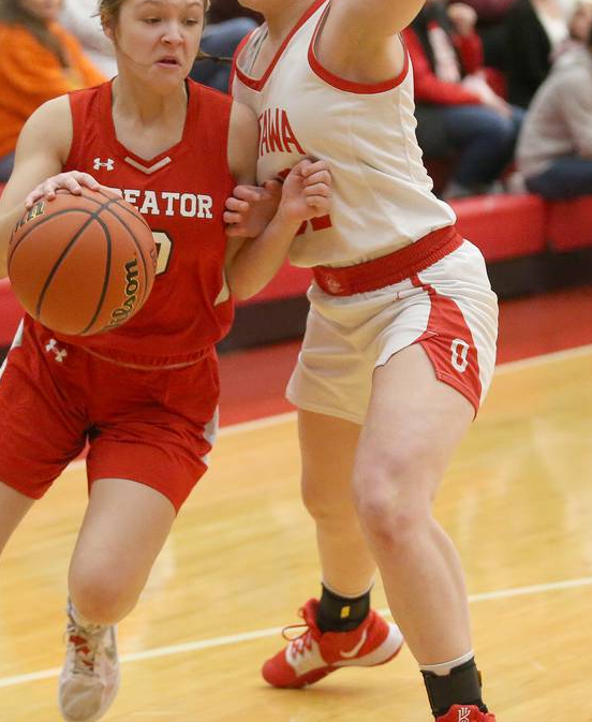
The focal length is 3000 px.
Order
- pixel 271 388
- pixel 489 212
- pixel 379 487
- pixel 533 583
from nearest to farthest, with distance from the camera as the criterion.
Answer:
pixel 379 487, pixel 533 583, pixel 271 388, pixel 489 212

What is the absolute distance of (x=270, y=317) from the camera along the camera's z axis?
14.7m

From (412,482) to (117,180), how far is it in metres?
0.92

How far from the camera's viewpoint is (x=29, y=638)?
753 centimetres

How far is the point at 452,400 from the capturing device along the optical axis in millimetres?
5585

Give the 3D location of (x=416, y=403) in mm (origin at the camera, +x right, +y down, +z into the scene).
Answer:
(221, 79, 5501)

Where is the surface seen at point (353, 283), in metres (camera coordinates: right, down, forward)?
(0.11, -0.15, 5.98)

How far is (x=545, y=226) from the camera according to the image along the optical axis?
55.7 ft

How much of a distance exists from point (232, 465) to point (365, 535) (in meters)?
5.11

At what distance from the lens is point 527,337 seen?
1455 cm

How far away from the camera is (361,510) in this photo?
5.39m

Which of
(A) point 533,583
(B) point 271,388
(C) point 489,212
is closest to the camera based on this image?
(A) point 533,583

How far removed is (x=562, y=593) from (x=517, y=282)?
920cm

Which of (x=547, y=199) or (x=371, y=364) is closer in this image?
(x=371, y=364)

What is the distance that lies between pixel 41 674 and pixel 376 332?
1.57 meters

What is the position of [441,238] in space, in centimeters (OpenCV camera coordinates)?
(29, -24, 598)

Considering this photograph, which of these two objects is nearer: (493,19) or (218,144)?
(218,144)

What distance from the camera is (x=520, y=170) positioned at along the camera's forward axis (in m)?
17.2

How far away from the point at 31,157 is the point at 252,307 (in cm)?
865

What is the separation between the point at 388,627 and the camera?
7012 mm

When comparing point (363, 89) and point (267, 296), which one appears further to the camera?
point (267, 296)

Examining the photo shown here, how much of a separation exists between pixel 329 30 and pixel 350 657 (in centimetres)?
176

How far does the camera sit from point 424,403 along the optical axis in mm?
5508
